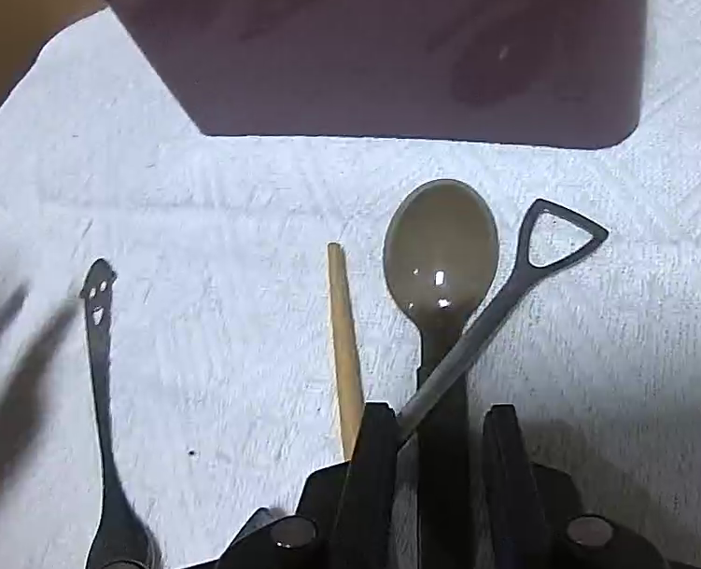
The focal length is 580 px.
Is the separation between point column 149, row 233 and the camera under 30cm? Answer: yes
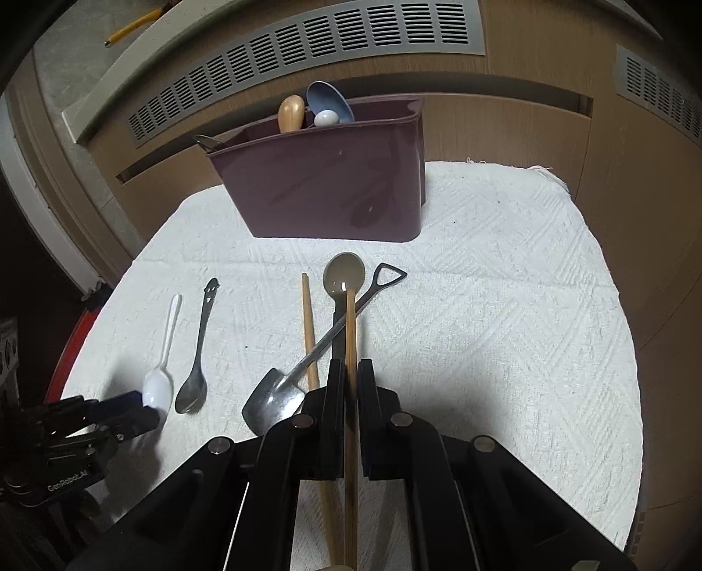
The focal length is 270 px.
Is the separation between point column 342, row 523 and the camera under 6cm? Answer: no
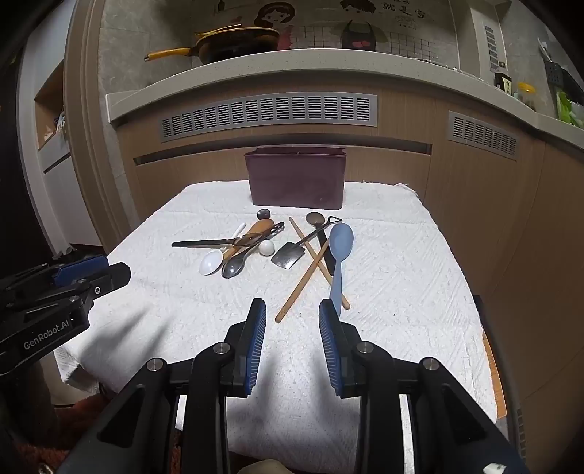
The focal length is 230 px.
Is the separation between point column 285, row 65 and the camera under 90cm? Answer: yes
